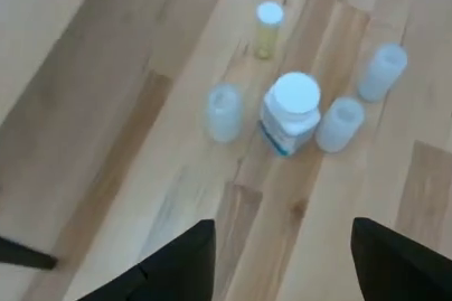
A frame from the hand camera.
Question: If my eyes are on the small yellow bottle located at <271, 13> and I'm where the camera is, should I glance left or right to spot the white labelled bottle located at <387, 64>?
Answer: right

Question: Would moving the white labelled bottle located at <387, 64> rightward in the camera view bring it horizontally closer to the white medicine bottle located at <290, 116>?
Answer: no

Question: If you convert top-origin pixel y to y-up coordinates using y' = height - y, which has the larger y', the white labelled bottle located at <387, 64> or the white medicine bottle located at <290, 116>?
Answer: the white labelled bottle

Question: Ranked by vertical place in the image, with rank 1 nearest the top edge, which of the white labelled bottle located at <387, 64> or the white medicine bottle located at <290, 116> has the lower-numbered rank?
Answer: the white labelled bottle

